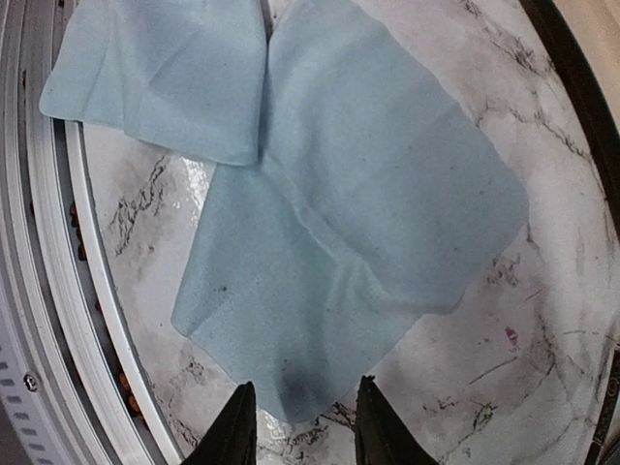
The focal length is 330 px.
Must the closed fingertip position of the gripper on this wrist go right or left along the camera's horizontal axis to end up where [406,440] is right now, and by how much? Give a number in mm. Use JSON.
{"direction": "right", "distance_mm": 22}

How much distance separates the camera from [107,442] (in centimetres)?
12.5

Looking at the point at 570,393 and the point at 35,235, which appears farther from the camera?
the point at 35,235

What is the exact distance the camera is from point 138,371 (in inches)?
4.72

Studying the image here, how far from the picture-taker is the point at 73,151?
12.3 centimetres

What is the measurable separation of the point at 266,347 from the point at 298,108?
8.6 cm

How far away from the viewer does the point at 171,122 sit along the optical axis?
10.4 cm

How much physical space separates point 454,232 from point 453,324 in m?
0.034

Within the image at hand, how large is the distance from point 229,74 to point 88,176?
7.4 cm

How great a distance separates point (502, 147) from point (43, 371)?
0.764 feet

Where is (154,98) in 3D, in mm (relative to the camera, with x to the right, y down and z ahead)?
(-53, -47, 106)

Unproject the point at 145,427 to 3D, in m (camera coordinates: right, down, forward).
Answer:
(-0.072, 0.090, 0.124)

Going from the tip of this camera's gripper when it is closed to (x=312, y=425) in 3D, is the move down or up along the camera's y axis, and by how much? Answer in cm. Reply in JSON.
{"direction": "down", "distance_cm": 2.3}

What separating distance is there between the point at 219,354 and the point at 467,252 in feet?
0.321

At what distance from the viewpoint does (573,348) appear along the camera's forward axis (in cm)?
10.6

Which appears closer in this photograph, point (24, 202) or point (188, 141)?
point (188, 141)

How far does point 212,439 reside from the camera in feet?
0.209

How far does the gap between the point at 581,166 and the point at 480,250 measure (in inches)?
2.54

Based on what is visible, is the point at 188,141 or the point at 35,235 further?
the point at 35,235

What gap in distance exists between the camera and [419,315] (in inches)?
4.38

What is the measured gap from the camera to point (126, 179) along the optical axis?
0.119m

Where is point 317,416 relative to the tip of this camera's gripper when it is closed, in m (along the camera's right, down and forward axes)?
(0.005, 0.019, 0.020)

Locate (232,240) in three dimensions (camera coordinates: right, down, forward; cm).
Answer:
(-2.4, 0.4, 11.3)

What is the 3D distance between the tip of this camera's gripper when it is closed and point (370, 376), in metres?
0.029

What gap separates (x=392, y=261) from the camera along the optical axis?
11.2 cm
